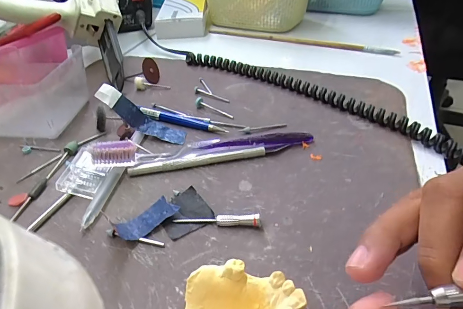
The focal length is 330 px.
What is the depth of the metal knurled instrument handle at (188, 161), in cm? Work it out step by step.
Opposite edges: (127, 171), (265, 149)
Physical span ≈ 11.7 cm
Span in pixels = √((265 − 127)² + (171 − 149)²) = 140 px
Distance from the camera = focal length × physical span / span in pixels = 330 × 11.7 / 140 = 27.6 cm
